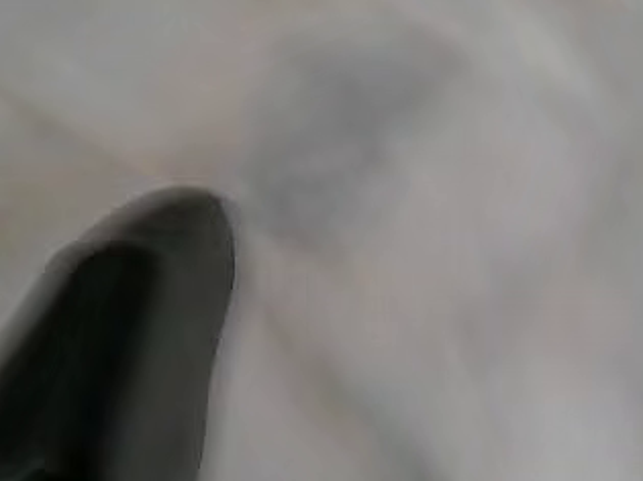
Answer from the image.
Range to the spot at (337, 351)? 690 millimetres
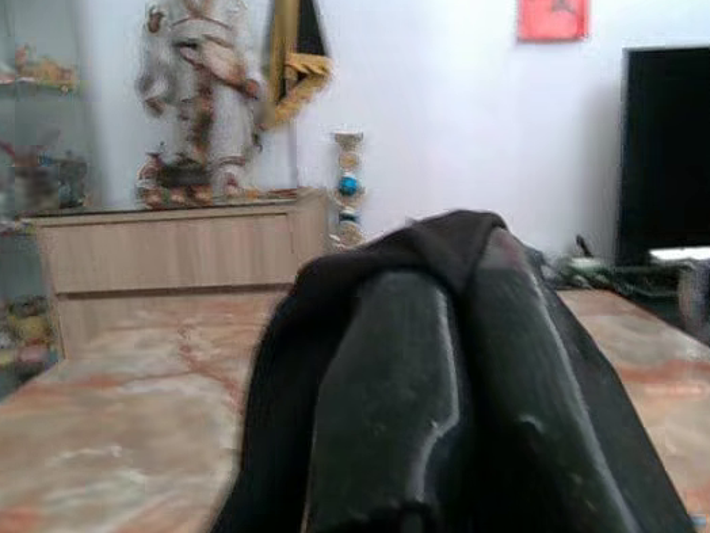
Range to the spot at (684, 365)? 697 millimetres
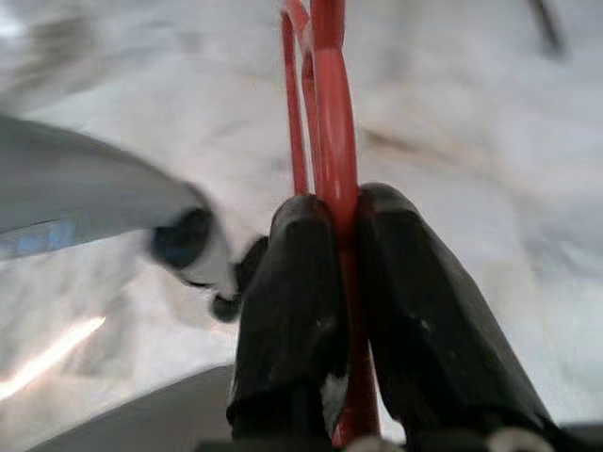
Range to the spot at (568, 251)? 657 millimetres
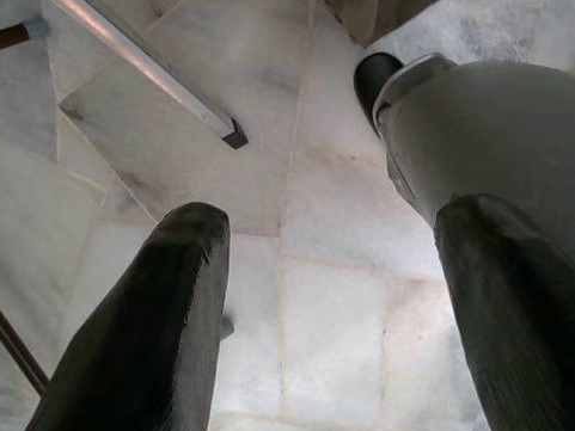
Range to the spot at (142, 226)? 679 millimetres
